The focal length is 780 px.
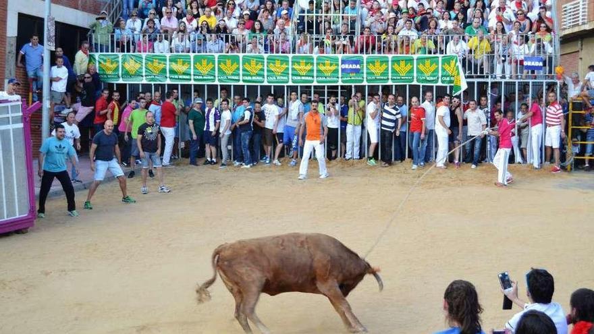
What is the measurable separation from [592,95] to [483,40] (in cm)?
311

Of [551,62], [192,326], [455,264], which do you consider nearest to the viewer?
[192,326]

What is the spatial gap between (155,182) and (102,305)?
371 inches

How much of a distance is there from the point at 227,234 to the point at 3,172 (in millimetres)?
3840

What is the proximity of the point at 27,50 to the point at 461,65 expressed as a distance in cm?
1144

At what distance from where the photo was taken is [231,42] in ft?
72.6

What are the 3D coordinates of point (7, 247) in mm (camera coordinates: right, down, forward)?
(-4578, 1271, 12375)

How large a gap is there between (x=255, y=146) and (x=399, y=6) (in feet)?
20.7

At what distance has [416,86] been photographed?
21891 millimetres

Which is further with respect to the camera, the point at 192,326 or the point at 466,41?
the point at 466,41

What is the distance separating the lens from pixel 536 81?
808 inches

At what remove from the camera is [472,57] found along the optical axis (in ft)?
68.0

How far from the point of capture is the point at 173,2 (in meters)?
24.5

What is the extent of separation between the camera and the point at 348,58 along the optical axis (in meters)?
21.1

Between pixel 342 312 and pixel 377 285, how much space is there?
7.08 ft

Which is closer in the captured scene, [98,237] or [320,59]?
[98,237]

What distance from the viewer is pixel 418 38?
21.1 metres

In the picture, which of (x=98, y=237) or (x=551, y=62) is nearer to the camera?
(x=98, y=237)

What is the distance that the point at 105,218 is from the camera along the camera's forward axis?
1462 cm

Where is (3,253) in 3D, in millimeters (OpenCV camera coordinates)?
(-4497, 1322, 11961)

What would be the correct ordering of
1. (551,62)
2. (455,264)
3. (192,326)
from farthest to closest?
(551,62) → (455,264) → (192,326)

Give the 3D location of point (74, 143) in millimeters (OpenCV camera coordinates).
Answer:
(-5432, -577, 19094)

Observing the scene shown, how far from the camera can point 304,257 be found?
8.13 m
